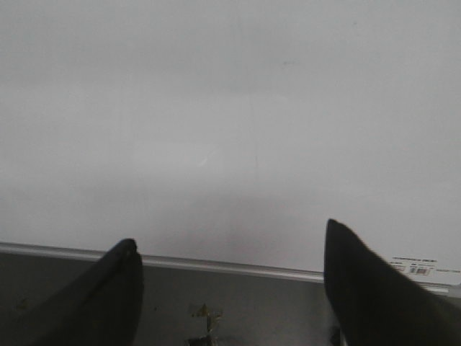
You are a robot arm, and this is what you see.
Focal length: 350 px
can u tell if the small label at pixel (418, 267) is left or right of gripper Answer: Easy: right.
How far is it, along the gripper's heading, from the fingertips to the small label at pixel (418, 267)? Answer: Roughly 0.229 m ahead of the tips.
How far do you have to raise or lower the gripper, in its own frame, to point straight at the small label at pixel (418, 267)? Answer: The gripper should go 0.171 m down.
